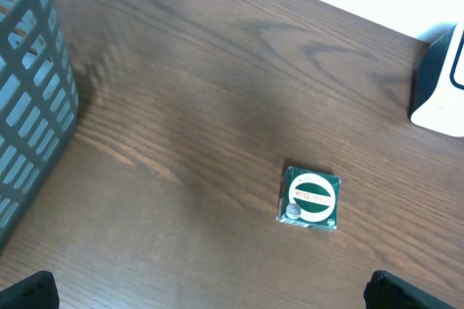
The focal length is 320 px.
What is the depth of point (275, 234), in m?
0.375
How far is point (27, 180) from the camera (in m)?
0.299
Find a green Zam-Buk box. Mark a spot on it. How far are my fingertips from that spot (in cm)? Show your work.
Where the fingertips would meet: pixel (205, 290), depth ≈ 9.5 cm
Green Zam-Buk box: pixel (310, 187), depth ≈ 36.7 cm
Ahead = object depth - fingertip depth = 36.7 - 9.5 = 27.2 cm
Right of the fingertips ≈ 11.7 cm
Down from the fingertips ≈ -2.2 cm
Total distance = √(ahead² + right² + down²) = √(27.2² + 11.7² + (-2.2)²) = 29.7 cm
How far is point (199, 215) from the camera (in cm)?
37.1
